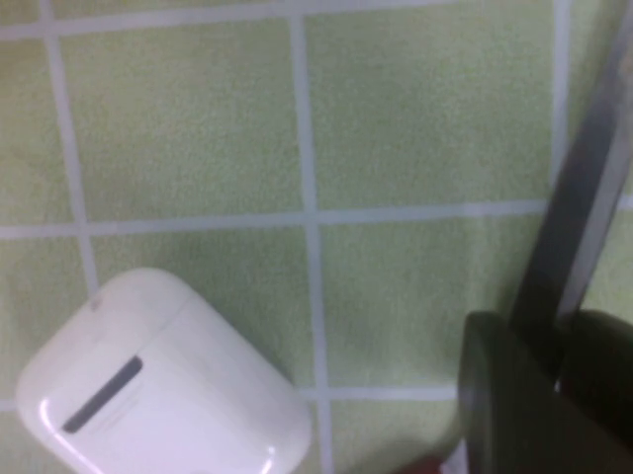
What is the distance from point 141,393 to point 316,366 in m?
0.040

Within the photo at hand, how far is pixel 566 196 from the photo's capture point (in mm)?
117

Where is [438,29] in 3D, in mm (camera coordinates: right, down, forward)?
(24, -43, 116)

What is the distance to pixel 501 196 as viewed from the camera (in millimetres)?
123

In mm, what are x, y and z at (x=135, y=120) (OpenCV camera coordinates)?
(-37, -27, 125)

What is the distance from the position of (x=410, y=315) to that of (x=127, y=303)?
0.059m

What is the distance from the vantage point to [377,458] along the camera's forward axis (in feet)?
0.459

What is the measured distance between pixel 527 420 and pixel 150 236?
0.283ft

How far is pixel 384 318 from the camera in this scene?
0.431 feet

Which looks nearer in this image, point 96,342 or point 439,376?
point 96,342

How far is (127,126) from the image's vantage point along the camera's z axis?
0.413 feet

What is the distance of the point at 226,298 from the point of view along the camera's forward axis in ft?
0.432

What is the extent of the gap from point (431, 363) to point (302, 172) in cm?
5.1

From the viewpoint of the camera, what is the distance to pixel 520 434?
2.92 inches

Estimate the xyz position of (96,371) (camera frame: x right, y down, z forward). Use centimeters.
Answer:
(-4.0, 2.2, 11.1)

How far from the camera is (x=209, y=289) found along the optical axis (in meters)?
0.133

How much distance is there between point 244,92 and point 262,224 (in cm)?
2.8

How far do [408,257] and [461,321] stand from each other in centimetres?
1.8

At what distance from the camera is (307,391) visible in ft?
0.449
